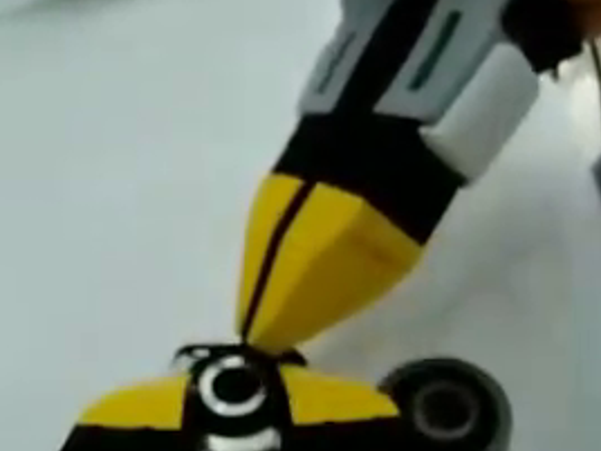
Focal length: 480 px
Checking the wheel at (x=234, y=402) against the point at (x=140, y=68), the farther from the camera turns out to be the point at (x=140, y=68).
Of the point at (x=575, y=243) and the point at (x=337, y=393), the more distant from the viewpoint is the point at (x=575, y=243).
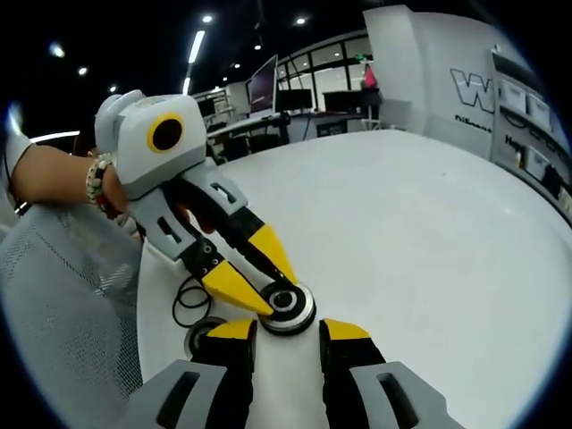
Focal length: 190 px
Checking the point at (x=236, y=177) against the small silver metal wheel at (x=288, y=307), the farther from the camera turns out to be the point at (x=236, y=177).
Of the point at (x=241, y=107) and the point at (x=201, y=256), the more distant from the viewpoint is the point at (x=241, y=107).
